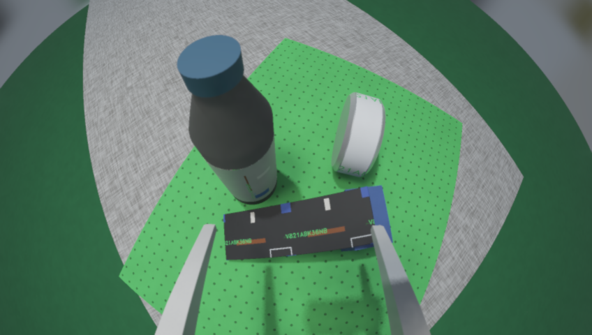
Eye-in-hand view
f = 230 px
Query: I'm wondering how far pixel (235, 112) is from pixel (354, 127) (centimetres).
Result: 11.6
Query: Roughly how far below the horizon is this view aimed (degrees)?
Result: 68
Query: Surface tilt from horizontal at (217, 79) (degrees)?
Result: 90
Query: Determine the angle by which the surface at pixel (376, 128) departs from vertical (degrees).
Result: 71
